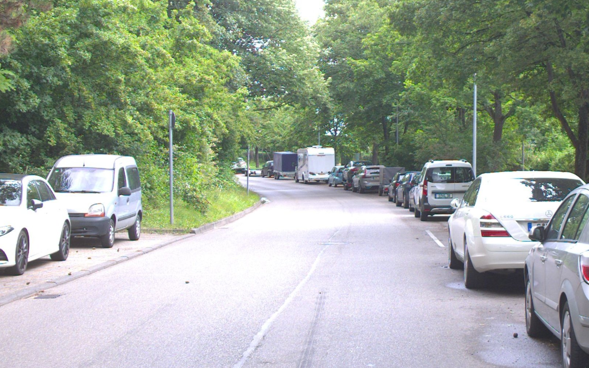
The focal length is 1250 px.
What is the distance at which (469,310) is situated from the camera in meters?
13.7

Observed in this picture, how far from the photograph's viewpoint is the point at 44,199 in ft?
62.0

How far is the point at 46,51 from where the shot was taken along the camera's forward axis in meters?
29.5

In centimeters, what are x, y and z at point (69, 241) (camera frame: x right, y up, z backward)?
(-363, -93, -2026)

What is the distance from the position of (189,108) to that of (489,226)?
19289 millimetres

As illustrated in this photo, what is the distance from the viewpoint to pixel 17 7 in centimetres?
1831

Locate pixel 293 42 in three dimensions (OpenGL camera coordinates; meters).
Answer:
(-0.08, 7.92, -70.31)

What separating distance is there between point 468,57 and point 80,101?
31.9 ft

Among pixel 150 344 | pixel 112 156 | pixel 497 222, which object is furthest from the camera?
pixel 112 156

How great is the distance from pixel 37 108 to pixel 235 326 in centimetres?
1825

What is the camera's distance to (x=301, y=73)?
213 feet

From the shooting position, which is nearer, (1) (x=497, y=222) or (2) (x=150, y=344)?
(2) (x=150, y=344)

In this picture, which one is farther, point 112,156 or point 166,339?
point 112,156

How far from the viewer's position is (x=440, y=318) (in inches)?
510

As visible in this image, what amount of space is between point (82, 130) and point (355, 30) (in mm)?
46837

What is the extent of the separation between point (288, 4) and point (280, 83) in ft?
17.7

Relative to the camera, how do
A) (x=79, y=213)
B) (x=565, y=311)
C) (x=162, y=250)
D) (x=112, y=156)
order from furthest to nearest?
1. (x=112, y=156)
2. (x=162, y=250)
3. (x=79, y=213)
4. (x=565, y=311)

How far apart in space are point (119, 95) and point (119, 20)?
5.51 metres

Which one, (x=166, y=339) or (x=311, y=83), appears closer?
(x=166, y=339)

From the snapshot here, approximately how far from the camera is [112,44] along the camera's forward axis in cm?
3106

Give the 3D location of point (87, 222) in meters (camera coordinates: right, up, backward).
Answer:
(-3.90, -0.72, -23.67)

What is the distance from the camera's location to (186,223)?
30.8 metres

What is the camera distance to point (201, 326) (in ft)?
40.3
